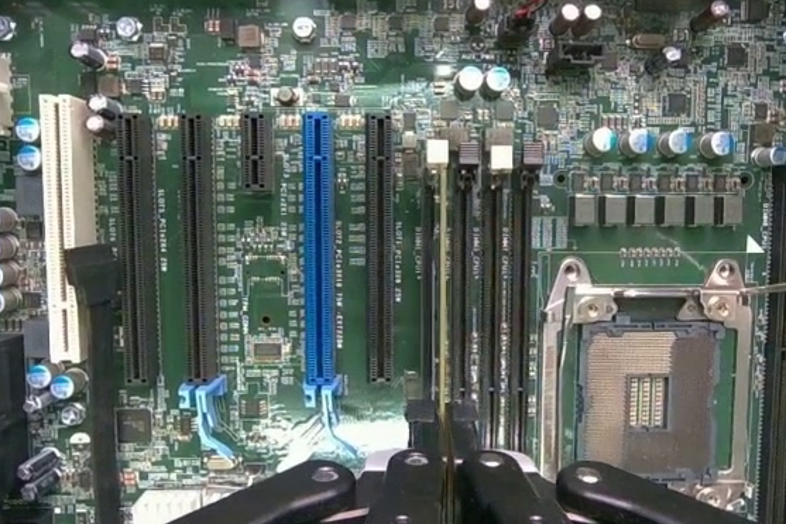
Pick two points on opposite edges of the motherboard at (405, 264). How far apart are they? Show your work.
Physical size ≈ 26.3 cm
Edge pixels: (17, 278), (768, 251)
Apparent size = √((768 − 17)² + (278 − 251)²) = 751 px
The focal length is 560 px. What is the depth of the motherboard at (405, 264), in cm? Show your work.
Distance = focal length × physical size ÷ apparent size = 560 × 26.3 ÷ 751 = 19.6 cm
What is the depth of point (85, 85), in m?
0.185
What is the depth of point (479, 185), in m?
0.190
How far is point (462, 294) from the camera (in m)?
0.192
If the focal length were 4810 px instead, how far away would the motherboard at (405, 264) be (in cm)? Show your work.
Distance = focal length × physical size ÷ apparent size = 4810 × 26.3 ÷ 751 = 168.4 cm
